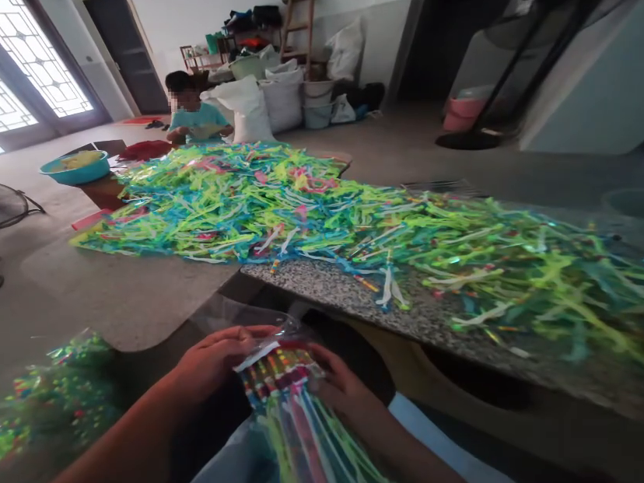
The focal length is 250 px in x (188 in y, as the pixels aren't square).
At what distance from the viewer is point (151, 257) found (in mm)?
591

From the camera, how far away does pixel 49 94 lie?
2.81 metres

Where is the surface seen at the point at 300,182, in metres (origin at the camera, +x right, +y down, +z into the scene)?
(-0.067, -0.245, 0.777)

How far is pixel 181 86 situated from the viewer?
1217 millimetres

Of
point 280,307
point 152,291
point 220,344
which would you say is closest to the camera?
point 220,344

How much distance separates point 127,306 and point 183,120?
1.66 m

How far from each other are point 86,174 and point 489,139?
9.560ft

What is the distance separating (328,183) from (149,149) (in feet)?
3.69

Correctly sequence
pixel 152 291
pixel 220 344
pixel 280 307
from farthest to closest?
pixel 280 307 → pixel 152 291 → pixel 220 344

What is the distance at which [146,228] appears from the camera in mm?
617

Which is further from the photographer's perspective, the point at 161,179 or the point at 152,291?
the point at 161,179

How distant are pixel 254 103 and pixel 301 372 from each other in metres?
2.85

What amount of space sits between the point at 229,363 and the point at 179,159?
92.8cm

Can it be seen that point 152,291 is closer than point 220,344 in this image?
No

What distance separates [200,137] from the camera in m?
1.36

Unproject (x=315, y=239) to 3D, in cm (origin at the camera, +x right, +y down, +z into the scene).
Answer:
(-2.2, -0.9, 64.8)

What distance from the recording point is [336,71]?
2713mm

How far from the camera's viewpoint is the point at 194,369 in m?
0.28

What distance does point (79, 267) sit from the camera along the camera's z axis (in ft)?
1.80

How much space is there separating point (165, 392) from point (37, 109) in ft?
19.55

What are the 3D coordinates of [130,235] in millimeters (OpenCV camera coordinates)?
(-547, -20, 595)

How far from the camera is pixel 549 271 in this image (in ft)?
1.95
